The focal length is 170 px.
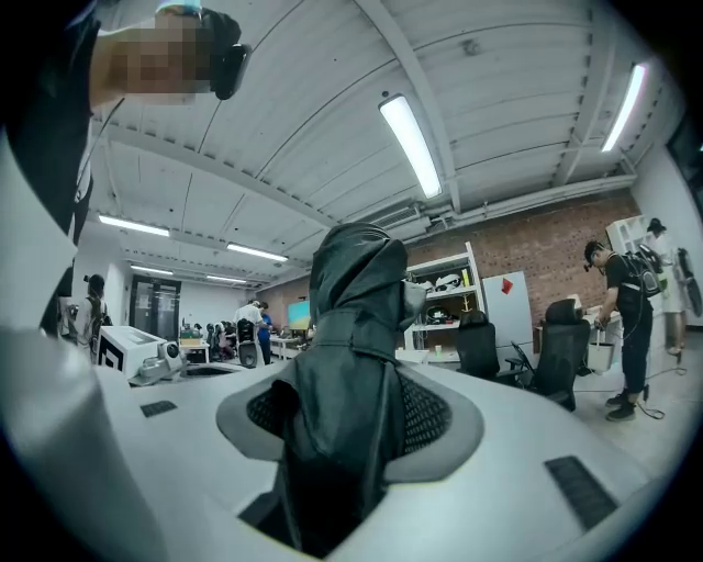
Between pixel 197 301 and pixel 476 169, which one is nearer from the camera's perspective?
pixel 476 169

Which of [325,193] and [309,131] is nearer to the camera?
[309,131]

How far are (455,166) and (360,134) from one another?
126.9 centimetres

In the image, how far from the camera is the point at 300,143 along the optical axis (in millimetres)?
1371

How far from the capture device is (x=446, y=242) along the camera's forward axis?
263.2 cm

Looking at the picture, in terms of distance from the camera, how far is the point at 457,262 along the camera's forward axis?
2191 mm

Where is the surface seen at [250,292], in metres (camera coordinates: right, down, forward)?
(-3.567, 0.496, 5.361)

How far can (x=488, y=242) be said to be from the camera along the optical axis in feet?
7.23

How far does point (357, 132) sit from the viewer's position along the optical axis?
4.285 feet

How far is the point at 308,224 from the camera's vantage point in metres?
2.87

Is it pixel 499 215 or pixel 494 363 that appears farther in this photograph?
pixel 499 215

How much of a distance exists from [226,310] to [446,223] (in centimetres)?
678.4

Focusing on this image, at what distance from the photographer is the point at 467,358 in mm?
1486

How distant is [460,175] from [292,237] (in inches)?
122.42

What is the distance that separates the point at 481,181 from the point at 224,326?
7.03 m

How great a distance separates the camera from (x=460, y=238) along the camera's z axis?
2484 mm

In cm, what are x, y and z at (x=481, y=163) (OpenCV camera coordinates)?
(166.4, -147.9, 152.7)
